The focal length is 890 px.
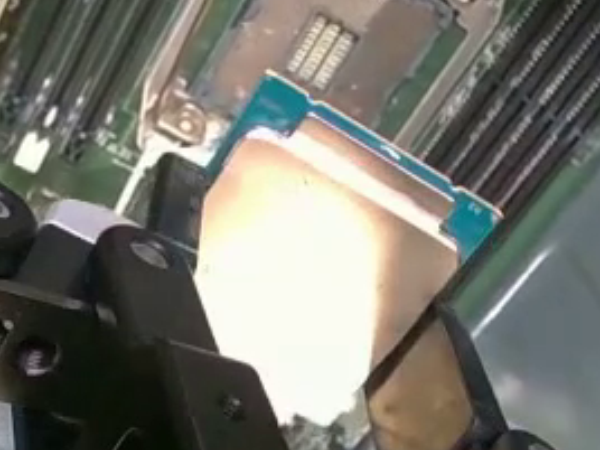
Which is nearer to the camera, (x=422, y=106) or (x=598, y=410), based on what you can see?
(x=598, y=410)

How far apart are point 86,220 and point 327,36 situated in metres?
0.14

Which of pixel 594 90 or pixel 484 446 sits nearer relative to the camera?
pixel 484 446

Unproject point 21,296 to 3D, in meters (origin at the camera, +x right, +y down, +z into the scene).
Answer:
(-0.031, 0.008, 0.097)

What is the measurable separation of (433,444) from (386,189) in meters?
0.04

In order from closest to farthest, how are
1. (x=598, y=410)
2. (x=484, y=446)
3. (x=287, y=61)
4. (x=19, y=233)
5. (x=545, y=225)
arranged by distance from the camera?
(x=19, y=233), (x=484, y=446), (x=598, y=410), (x=287, y=61), (x=545, y=225)

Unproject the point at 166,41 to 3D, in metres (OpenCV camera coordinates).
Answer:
(-0.037, -0.050, 0.248)

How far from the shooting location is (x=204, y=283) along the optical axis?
0.14 meters

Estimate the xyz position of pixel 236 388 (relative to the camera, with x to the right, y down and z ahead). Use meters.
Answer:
(-0.006, 0.016, 0.087)

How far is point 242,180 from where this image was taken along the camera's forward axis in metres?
0.14

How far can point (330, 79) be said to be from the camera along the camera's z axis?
10.01 inches

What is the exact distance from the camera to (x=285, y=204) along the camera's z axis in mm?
137

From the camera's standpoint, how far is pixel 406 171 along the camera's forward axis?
0.451ft

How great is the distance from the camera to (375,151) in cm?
13.6

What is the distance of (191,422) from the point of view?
7.9 cm

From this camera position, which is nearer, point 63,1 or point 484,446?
point 484,446

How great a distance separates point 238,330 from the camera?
14.6 cm

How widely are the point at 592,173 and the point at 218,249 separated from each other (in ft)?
0.55

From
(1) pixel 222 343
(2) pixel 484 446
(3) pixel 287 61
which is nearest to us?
(2) pixel 484 446

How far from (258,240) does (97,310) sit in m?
0.04

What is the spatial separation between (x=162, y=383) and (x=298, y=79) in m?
0.18

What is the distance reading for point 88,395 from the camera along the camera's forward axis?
10.3 centimetres

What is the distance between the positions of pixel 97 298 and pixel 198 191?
3.7 centimetres
